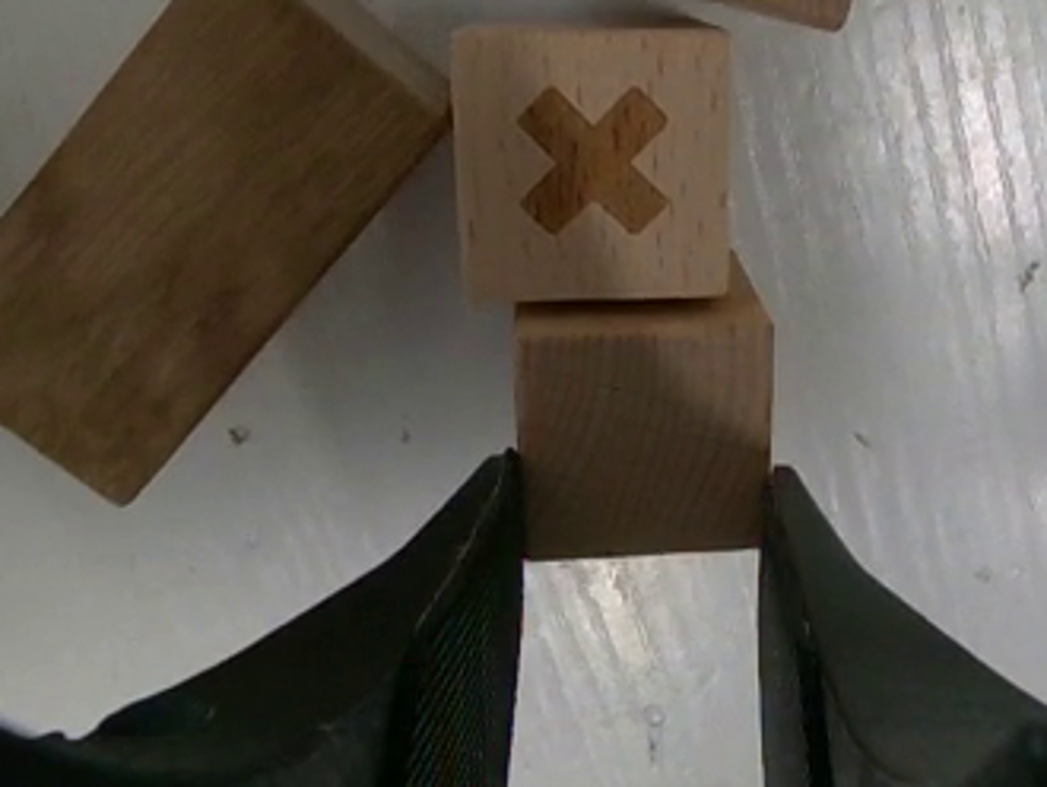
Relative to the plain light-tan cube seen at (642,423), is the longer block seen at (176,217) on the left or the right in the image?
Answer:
Left.
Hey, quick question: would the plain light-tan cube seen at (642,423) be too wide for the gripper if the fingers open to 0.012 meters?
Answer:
Yes.
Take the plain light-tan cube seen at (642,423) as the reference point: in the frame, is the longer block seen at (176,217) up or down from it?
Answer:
Up.
